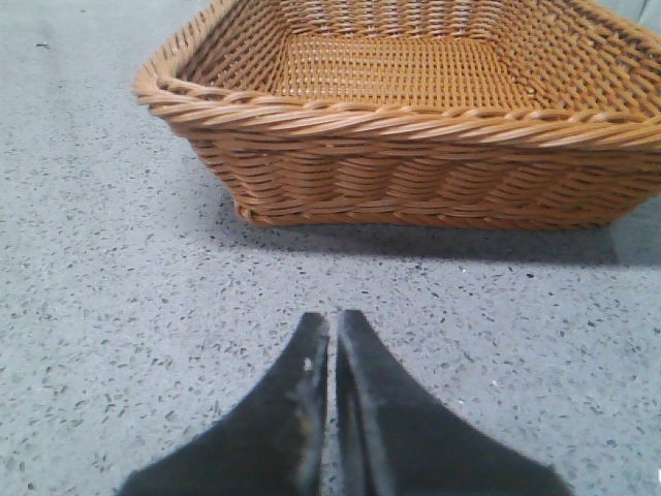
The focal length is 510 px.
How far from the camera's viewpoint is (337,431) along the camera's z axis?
0.105 metres

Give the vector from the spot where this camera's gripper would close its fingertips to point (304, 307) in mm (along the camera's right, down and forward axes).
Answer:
(-10, -3, 75)

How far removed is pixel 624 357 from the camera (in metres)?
0.177

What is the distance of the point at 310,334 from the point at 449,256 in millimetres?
133

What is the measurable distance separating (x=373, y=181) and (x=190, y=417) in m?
0.107

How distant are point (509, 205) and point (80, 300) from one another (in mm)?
174

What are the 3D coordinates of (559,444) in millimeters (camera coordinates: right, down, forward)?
(66, 63, 149)

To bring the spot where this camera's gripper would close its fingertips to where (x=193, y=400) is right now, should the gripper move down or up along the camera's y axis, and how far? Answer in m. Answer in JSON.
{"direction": "down", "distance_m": 0.020}

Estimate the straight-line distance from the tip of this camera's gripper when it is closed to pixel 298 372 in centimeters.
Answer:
3.6

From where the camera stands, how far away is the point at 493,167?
19.0 centimetres

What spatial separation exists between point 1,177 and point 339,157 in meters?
0.186

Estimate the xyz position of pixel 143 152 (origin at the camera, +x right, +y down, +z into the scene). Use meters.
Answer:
(-0.106, -0.042, 0.287)

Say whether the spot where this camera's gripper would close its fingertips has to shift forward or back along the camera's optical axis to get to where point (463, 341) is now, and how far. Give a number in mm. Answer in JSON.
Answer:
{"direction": "forward", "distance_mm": 64}

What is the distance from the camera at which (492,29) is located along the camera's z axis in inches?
17.20

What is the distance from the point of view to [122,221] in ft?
0.764

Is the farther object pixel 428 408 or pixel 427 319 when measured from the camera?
pixel 427 319

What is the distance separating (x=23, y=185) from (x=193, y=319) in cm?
13.7

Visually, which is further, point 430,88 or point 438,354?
point 430,88

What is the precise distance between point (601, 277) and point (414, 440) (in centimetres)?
18.0

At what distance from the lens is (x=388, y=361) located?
3.44 inches

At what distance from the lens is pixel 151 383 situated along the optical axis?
16.2 cm

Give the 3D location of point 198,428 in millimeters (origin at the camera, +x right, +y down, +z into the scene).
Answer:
(-39, 59, 150)

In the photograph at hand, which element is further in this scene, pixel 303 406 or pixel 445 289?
pixel 445 289

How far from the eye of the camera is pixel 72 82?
1.222 ft

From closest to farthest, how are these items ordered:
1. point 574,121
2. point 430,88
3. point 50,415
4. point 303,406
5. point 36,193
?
point 303,406 < point 50,415 < point 574,121 < point 36,193 < point 430,88

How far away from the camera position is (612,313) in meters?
0.194

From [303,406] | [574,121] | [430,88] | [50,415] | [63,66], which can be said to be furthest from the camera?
[63,66]
